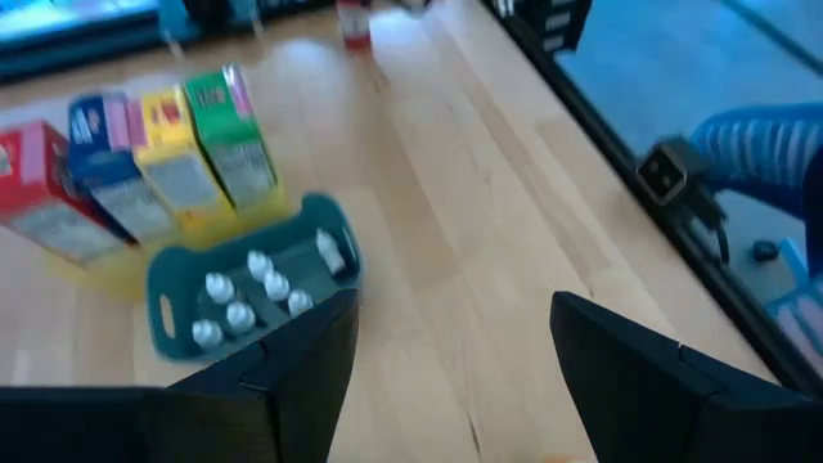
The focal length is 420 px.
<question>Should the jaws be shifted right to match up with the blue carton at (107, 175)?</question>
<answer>no</answer>
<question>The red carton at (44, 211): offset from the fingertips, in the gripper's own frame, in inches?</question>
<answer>left by 10.4 in; down by 1.0 in; forward by 6.8 in</answer>
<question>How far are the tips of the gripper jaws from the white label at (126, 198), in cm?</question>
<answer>approximately 29.3 cm</answer>
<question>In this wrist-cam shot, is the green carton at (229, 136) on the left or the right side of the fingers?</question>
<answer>left</answer>
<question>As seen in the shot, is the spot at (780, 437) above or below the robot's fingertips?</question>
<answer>below</answer>
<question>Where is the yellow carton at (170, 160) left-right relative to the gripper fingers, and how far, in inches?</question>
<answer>left by 7.1 in</answer>
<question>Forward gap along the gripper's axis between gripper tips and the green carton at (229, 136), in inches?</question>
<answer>approximately 8.0 in</answer>
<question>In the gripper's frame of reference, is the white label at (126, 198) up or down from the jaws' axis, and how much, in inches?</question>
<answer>down by 0.8 in</answer>
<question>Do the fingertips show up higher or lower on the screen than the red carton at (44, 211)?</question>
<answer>lower</answer>
